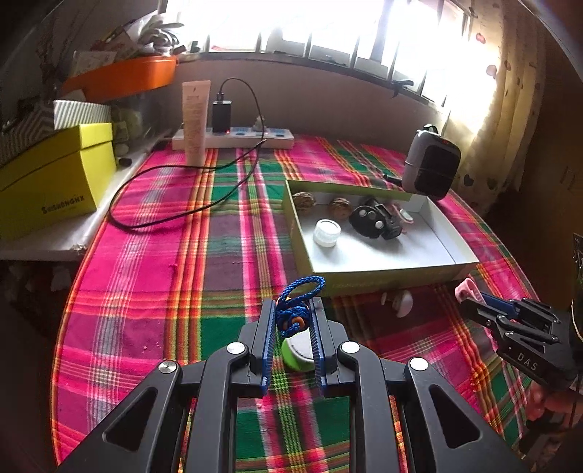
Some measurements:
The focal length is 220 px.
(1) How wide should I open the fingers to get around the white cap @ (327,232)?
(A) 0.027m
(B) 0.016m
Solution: (A)
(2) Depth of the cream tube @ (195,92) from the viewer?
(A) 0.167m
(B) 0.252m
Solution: (B)
